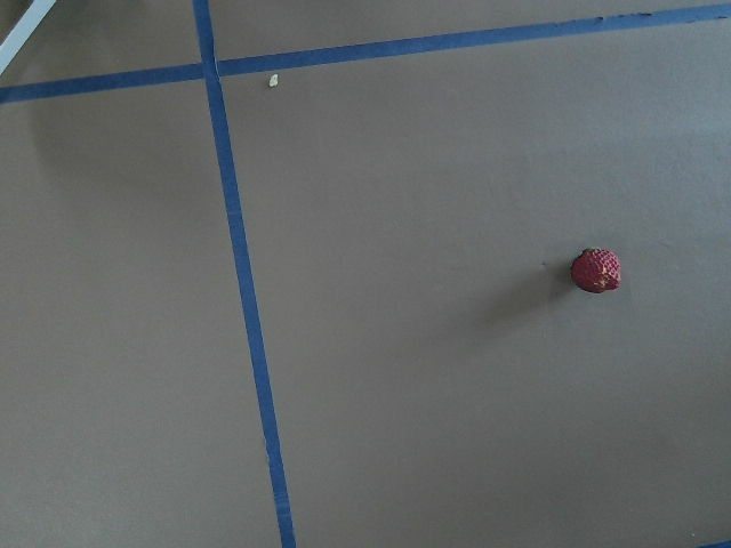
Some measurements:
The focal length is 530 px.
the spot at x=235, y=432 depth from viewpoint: 36.6 cm
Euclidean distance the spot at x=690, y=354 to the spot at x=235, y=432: 33.2 cm
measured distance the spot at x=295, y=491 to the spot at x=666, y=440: 27.5 cm
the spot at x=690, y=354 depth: 38.9 cm
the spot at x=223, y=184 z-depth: 35.0 cm
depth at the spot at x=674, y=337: 38.7 cm
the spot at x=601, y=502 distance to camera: 39.4 cm
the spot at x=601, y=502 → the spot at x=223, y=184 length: 35.6 cm
